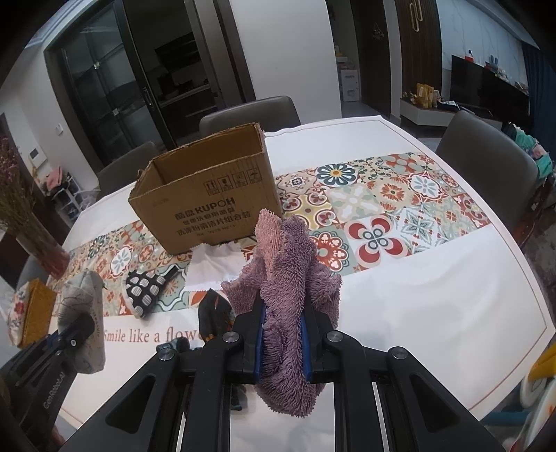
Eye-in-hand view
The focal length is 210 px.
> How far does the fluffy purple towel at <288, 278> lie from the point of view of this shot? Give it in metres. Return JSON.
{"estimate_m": 0.109}
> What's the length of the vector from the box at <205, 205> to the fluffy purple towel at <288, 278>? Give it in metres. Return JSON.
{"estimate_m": 0.248}
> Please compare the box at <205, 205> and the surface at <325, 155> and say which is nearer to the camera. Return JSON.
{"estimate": "box at <205, 205>"}
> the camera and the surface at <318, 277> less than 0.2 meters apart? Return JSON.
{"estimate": true}
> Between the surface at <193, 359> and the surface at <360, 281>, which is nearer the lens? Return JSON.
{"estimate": "surface at <193, 359>"}
